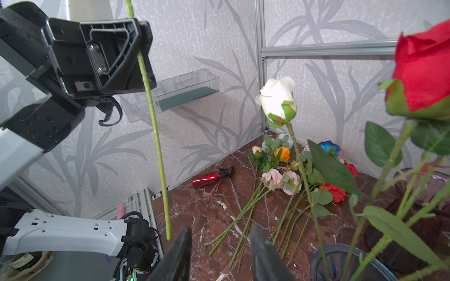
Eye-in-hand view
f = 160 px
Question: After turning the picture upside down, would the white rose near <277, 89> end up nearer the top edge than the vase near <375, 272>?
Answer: no

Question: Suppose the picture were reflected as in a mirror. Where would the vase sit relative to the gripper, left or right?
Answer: left

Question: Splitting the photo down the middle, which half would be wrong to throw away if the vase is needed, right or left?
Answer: right

